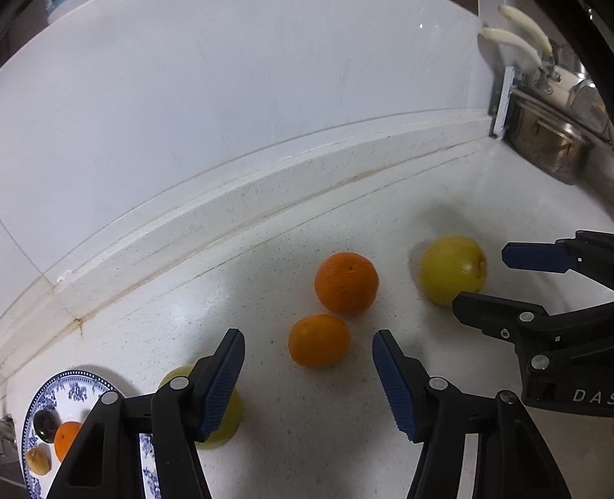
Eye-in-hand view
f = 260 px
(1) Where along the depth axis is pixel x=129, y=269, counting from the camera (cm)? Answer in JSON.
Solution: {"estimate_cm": 18.7}
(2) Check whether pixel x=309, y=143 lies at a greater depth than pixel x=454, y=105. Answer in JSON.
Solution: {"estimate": false}
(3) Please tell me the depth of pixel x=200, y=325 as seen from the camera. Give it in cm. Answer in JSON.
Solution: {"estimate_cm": 16.8}
